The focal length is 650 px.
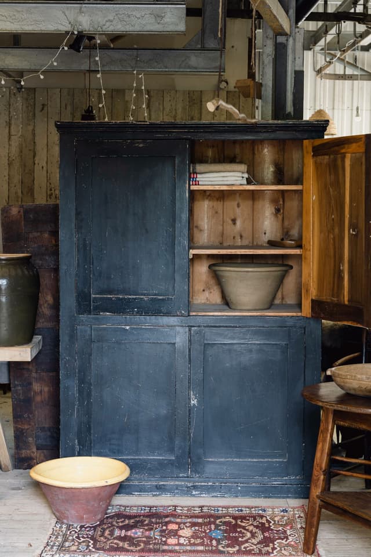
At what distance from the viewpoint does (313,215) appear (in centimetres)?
354

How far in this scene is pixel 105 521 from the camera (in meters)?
3.31

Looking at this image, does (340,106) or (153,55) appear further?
(340,106)

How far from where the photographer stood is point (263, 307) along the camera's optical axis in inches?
146

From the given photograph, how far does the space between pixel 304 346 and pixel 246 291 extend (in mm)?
444

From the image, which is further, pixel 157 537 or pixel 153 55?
pixel 153 55

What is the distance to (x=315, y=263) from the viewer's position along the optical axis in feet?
11.7

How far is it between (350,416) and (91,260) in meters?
1.63

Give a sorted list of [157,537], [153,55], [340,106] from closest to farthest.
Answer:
[157,537] < [153,55] < [340,106]

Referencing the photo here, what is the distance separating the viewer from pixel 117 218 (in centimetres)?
363

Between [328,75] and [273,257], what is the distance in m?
3.35

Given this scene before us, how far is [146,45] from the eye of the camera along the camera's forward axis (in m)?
6.81

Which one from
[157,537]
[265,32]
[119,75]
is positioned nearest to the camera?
[157,537]

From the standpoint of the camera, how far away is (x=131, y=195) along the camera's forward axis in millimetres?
3623

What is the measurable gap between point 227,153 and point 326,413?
1.84 m

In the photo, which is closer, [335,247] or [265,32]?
[335,247]

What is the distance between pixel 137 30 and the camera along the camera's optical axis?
3.50 m

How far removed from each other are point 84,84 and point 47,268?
416 cm

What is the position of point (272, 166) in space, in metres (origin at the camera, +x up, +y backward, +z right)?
(0.70, -4.07, 0.55)

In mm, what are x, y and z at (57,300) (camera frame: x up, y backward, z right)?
(-137, -4078, -807)

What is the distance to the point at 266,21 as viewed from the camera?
12.4 feet

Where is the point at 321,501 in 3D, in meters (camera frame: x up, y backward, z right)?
(-1.03, -3.01, 0.63)

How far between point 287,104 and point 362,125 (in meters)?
6.18
